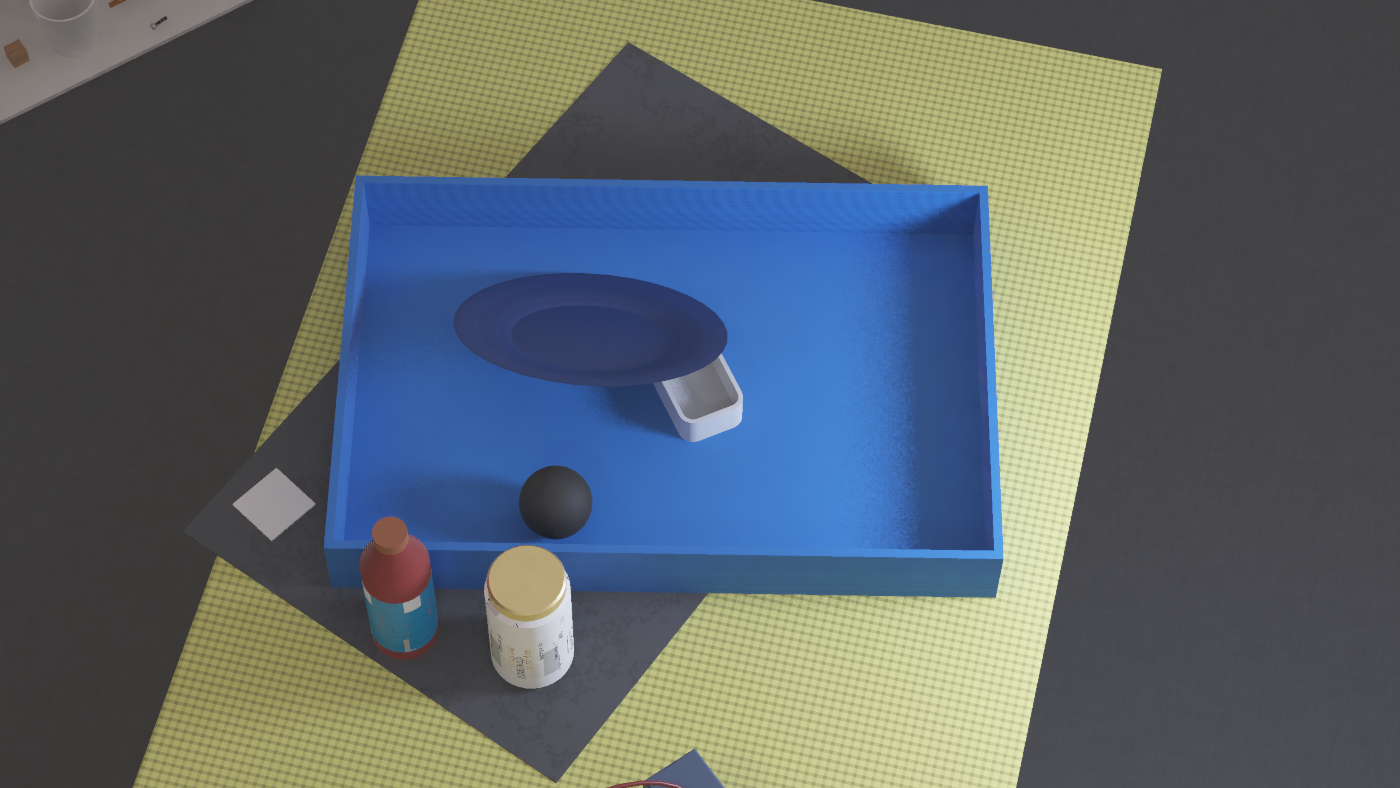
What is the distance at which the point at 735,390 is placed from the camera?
2855 mm

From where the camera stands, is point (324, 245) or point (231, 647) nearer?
point (231, 647)

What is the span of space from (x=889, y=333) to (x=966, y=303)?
8.2cm

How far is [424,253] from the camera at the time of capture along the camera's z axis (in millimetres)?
2968

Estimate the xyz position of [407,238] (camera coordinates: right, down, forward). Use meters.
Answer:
(-0.282, -0.150, 2.976)

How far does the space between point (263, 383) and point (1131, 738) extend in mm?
1144

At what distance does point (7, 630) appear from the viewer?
3636mm

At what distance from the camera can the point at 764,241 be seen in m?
2.978

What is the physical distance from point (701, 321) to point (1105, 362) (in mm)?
1087

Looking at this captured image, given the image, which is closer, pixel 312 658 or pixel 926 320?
pixel 312 658

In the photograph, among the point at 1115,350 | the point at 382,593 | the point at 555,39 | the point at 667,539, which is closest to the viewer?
the point at 382,593

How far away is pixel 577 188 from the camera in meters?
2.926

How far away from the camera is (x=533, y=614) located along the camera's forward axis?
261.3cm

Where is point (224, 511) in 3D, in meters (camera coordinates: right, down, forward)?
(-0.435, 0.108, 2.824)

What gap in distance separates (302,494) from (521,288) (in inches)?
11.32

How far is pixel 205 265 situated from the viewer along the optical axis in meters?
3.902

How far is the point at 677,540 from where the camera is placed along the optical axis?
110.62 inches
